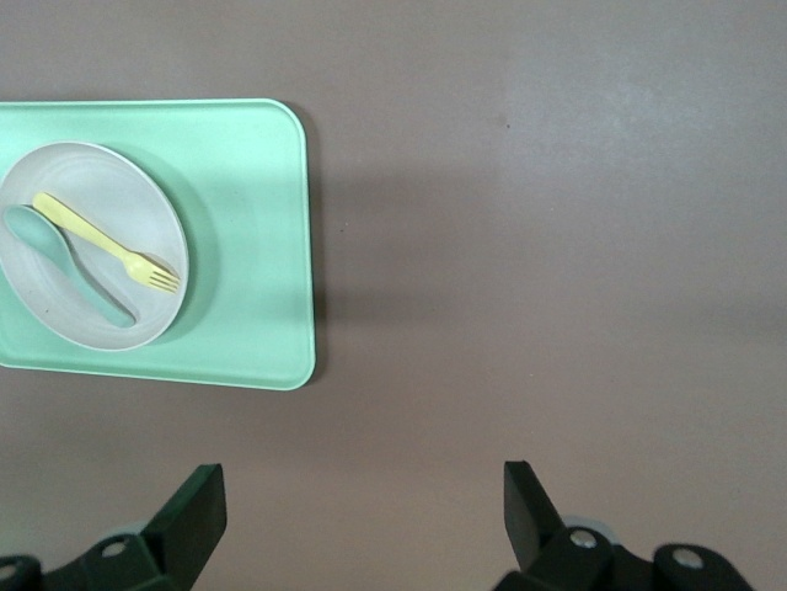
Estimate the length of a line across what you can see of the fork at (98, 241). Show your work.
Physical size ~ 15.6 cm
Endpoints: (33, 199), (175, 290)
Size in the image = sqrt((175 - 33)**2 + (290 - 199)**2) = 169 px
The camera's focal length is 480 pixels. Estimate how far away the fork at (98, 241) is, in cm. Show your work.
Distance from the camera = focal length * physical size / size in the image = 480 * 15.6 / 169 = 44.3 cm
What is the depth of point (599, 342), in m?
0.414
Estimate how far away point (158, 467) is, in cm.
53.6
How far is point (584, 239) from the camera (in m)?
0.391
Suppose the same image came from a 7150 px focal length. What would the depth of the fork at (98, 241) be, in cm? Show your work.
Distance from the camera = focal length * physical size / size in the image = 7150 * 15.6 / 169 = 660.0 cm
